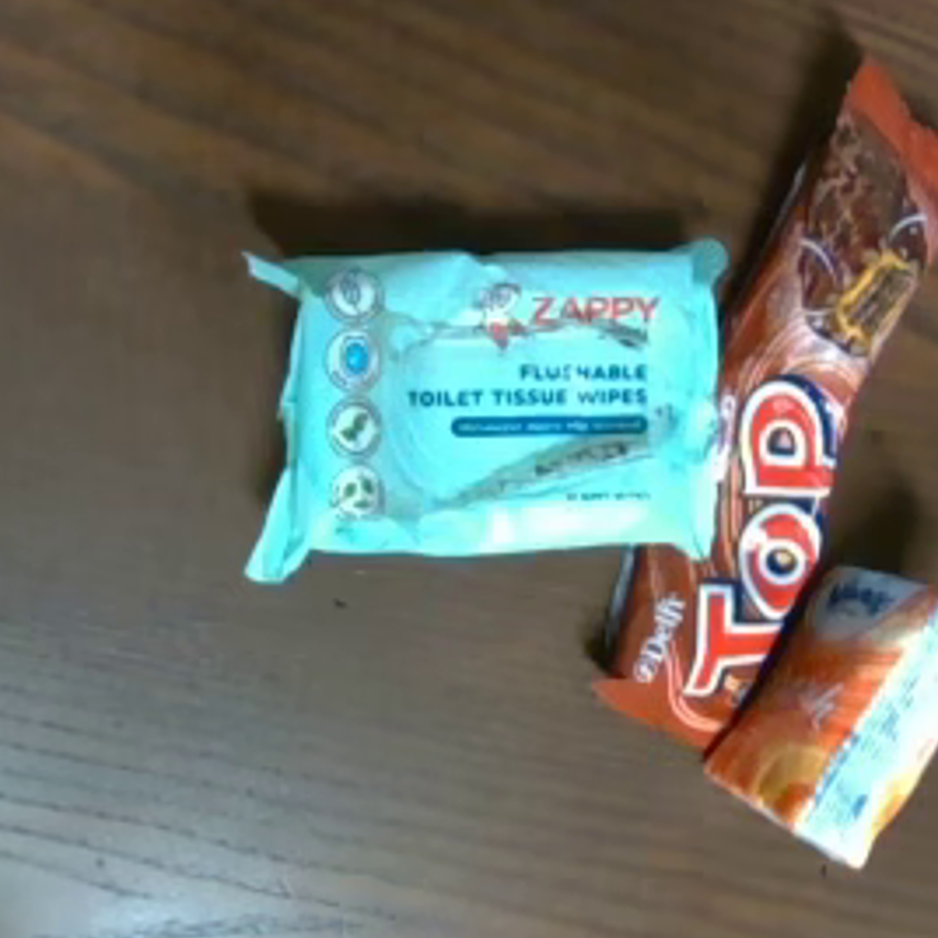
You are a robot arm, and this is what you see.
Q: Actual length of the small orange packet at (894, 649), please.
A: Estimated 0.070 metres.
